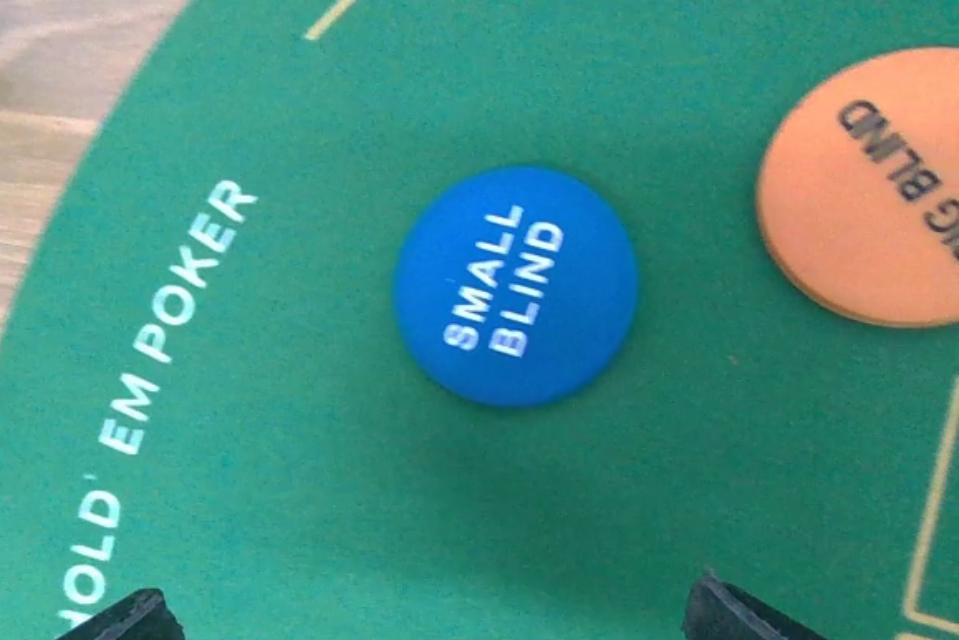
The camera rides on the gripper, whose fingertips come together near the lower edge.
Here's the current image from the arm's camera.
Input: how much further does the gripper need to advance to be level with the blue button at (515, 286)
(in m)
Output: about 0.054 m
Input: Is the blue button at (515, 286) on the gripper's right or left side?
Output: right
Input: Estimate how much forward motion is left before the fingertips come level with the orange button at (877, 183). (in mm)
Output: about 47 mm
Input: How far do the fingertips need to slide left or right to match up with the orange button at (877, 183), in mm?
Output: 78 mm right
